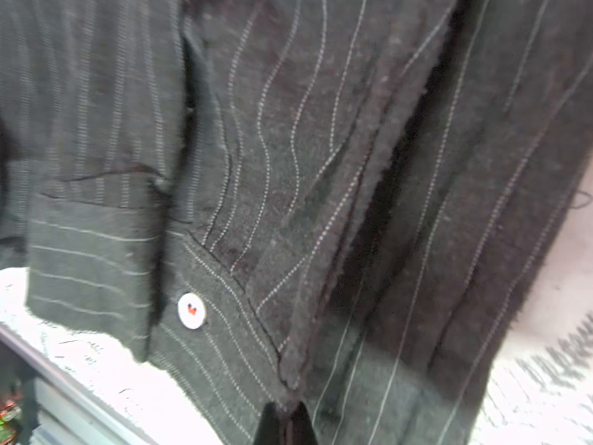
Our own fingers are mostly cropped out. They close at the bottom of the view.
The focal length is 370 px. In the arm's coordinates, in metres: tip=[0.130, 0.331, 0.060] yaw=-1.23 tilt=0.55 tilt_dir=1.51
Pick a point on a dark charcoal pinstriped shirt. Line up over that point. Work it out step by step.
Dark charcoal pinstriped shirt: at (298, 91)
Spot straight below the gripper: (329, 359)
Offset right in the image ≈ -0.011 m
Offset up in the image ≈ 0.077 m
Image right, in the arm's axes = (cos(yaw), sin(yaw)) = (cos(-1.23), sin(-1.23)) = (0.334, -0.942)
Image up, in the arm's axes = (-sin(yaw), cos(yaw)) = (0.942, 0.334)
Move = offset right × image right + offset up × image up = -0.011 × (0.334, -0.942) + 0.077 × (0.942, 0.334) = (0.069, 0.036) m
New position = tip + move = (0.130, 0.331) + (0.069, 0.036) = (0.199, 0.367) m
Distance to move = √(0.069² + 0.036²) = 0.078 m
Lined up before moving (within 0.02 m)? 0.078 ≥ 0.02, so no
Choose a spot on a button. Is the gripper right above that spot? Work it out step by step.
Button: at (191, 308)
Spot straight below the gripper: (329, 359)
Offset right in the image ≈ -0.053 m
Offset up in the image ≈ 0.006 m
Image right, in the arm's axes = (cos(yaw), sin(yaw)) = (cos(-1.23), sin(-1.23)) = (0.334, -0.942)
Image up, in the arm's axes = (-sin(yaw), cos(yaw)) = (0.942, 0.334)
Move = offset right × image right + offset up × image up = -0.053 × (0.334, -0.942) + 0.006 × (0.942, 0.334) = (-0.012, 0.052) m
New position = tip + move = (0.130, 0.331) + (-0.012, 0.052) = (0.118, 0.383) m
Distance to move = √((-0.012)² + 0.052²) = 0.053 m
Lined up (within 0.02 m)? 0.053 ≥ 0.02, so no
